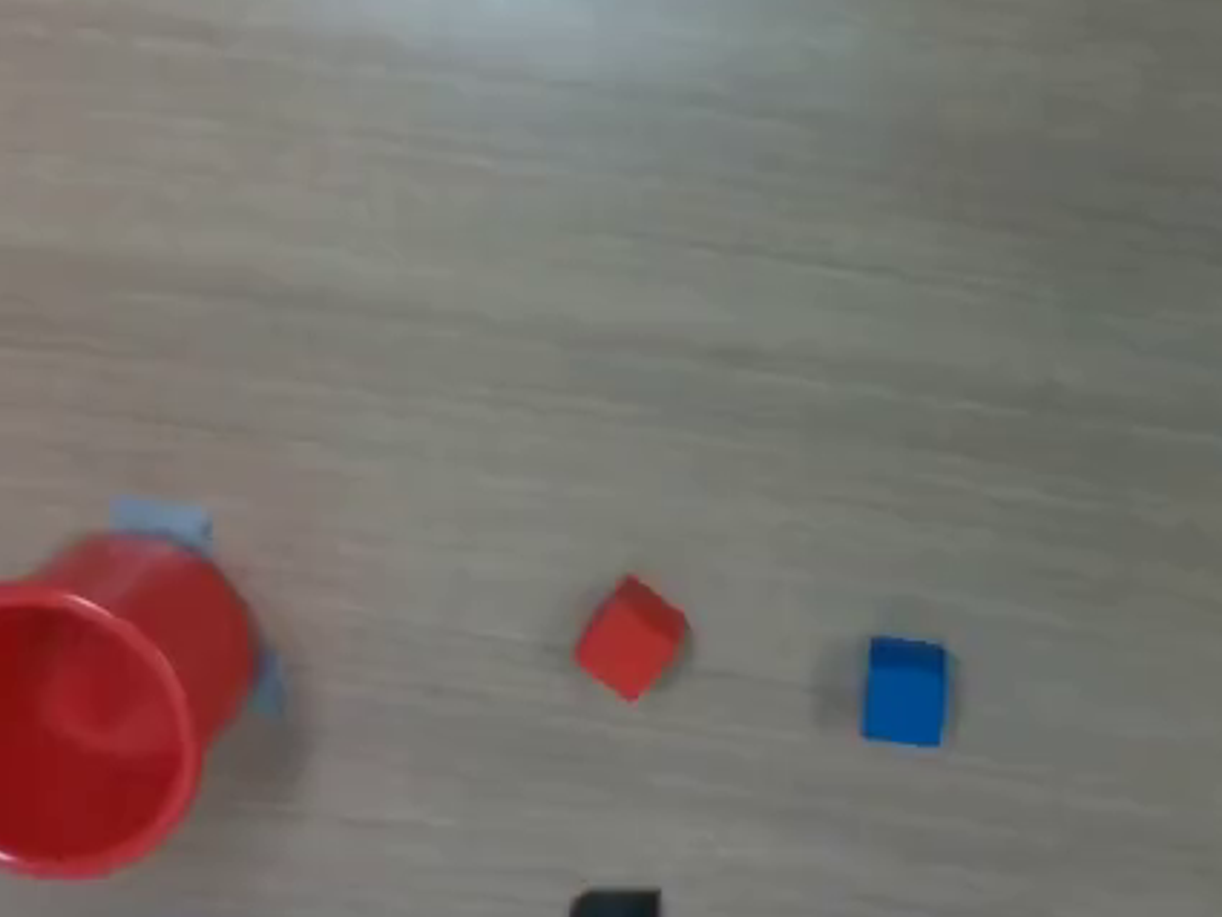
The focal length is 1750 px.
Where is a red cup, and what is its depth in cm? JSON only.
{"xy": [61, 702], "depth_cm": 59.4}
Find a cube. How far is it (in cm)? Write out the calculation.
Pixel: (910, 674)
Opposite edges: (901, 744), (912, 641)
Size in the image = √((912 - 901)² + (744 - 641)²) = 104 px
Real size ≈ 3.3 cm
Distance = focal length · real size / size in the image = 1750 · 3.3 / 104 = 55.5 cm
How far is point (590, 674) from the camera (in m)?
0.564
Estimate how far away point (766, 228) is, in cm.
55.5
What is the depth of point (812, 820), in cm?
60.0
